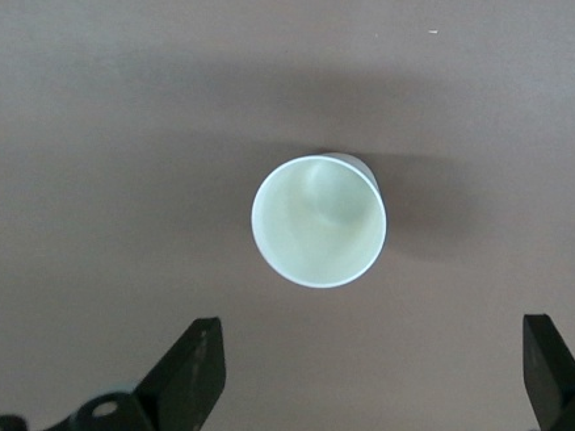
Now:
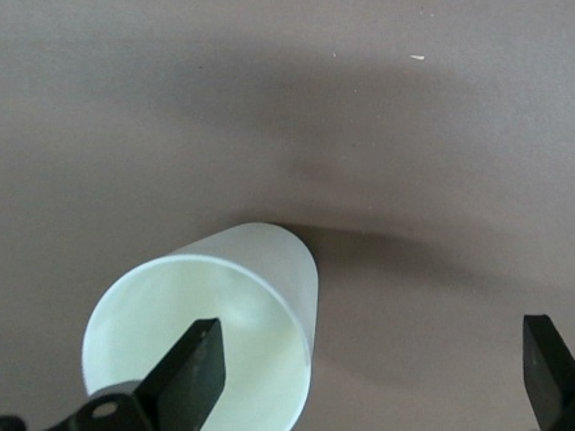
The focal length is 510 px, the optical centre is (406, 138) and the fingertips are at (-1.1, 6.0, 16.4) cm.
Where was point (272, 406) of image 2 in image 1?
[356, 258]
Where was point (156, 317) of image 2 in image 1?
[282, 209]
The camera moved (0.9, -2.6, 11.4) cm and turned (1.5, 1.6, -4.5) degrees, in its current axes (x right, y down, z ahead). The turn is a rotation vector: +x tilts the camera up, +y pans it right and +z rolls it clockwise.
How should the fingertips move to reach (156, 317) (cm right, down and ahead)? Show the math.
Same point in image 1: (282, 209)
Lens distortion: small
Without the rotation = (282, 209) rotated by (-1.5, -1.6, 4.5) degrees = (261, 213)
Parallax in x = 261 - 156 = 105 px
Pixels from centre = 261 - 406 = -145 px
Depth = (focal length · move right - pixels from centre · move ahead) / parallax = (510 · 0.9 - (-145) · 11.4) / 105 = (459 - (-1653)) / 105 = 2112 / 105 = 20.1 cm
Right of the camera = (x - centre x) · depth / focal length = (156 - 406) · 20.1 / 510 = -9.9 cm
Down from the camera = (y - centre y) · depth / focal length = (317 - 138) · 20.1 / 510 = 7.1 cm
From the fingertips = (right, down, depth) - fingertips = (-9.9, 7.1, 20.1) - (-1.1, 6.0, 16.4) = (-8.8, 1.1, 3.7) cm
Would closing now pinch that exact spot? no
